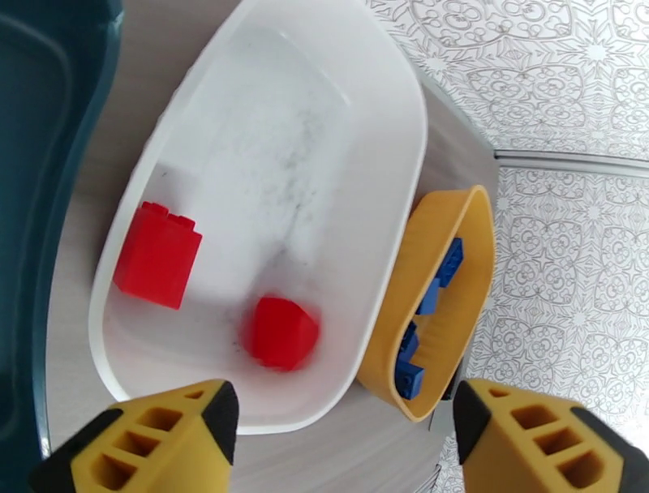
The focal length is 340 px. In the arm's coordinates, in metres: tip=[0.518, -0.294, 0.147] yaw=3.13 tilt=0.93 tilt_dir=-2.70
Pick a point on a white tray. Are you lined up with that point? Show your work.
White tray: pixel (287, 143)
Where the gripper would land if it went straight down: (164, 310)
Gap right in the image ~ 0.088 m
Gap up in the image ~ 0.097 m
Image right, in the arm's axes = (cos(yaw), sin(yaw)) = (cos(3.13), sin(3.13)) = (-1.000, 0.012)
Image up, in the arm's axes = (-sin(yaw), cos(yaw)) = (-0.012, -1.000)
Move = gap right * image right + gap up * image up = 0.088 * (-1.000, 0.012) + 0.097 * (-0.012, -1.000) = (-0.089, -0.096) m
New position = tip + move = (0.518, -0.294) + (-0.089, -0.096) = (0.429, -0.390) m
Length of the move = sqrt((-0.089)**2 + (-0.096)**2) = 0.131 m
Lined up (within 0.02 m)? 0.131 >= 0.02, so no
